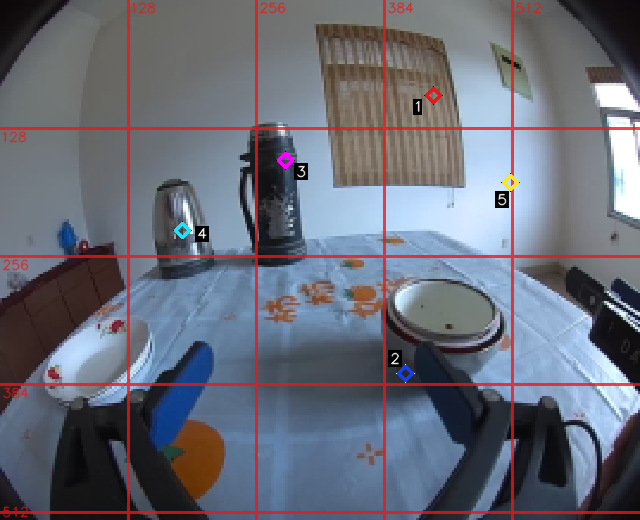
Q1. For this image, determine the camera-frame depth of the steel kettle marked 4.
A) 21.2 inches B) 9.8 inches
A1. A

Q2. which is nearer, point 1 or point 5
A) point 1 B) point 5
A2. A

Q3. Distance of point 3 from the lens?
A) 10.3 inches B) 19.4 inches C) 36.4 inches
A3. B

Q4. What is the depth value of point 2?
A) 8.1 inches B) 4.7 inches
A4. A

